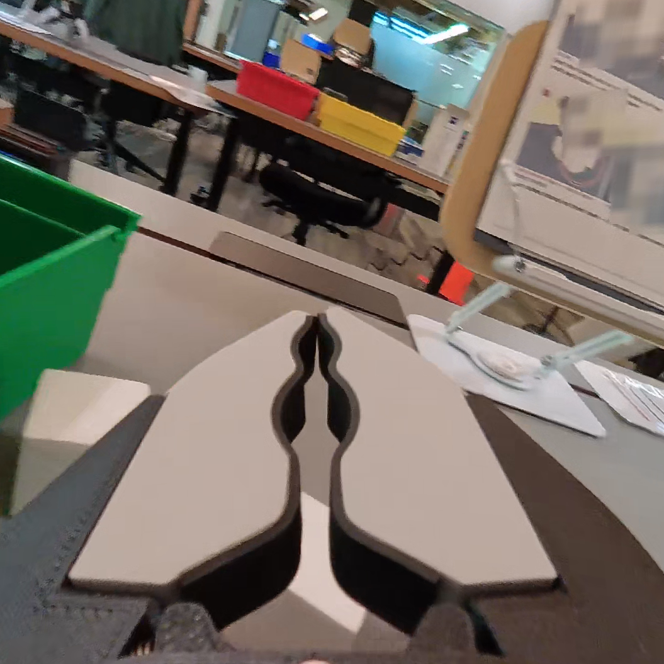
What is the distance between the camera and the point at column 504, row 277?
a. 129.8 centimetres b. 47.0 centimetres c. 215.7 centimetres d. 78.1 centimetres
b
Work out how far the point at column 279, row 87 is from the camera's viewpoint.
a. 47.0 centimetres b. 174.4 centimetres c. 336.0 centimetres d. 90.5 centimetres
b
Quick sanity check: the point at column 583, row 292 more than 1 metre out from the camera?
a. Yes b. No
b
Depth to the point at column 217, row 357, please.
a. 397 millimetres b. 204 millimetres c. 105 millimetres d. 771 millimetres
c
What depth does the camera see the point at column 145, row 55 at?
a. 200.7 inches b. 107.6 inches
b
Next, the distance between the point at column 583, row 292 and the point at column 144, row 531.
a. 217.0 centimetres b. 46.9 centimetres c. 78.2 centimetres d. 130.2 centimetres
b
